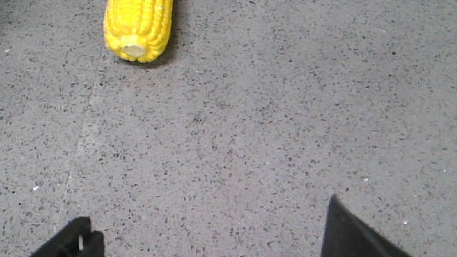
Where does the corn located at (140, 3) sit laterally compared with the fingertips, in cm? Left by 5.1 cm
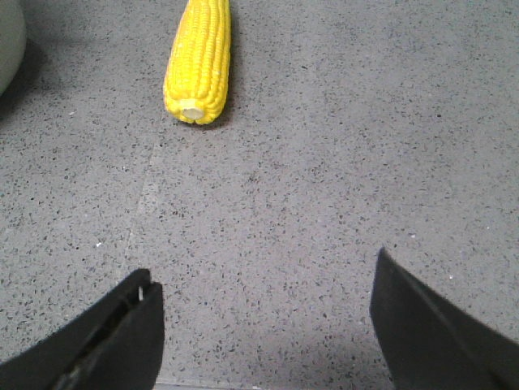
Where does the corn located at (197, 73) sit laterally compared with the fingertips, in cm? Left by 5.1 cm
